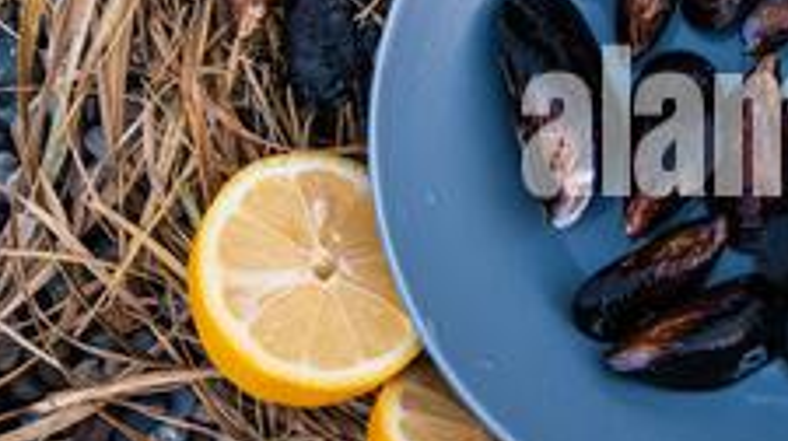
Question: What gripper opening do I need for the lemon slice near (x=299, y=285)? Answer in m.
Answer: about 0.062 metres

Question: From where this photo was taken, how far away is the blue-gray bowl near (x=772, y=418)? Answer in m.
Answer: about 0.673 metres

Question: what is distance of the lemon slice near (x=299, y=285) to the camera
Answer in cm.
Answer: about 66.2 centimetres

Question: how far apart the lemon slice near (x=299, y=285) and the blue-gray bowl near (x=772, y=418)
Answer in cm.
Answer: about 12.3 centimetres

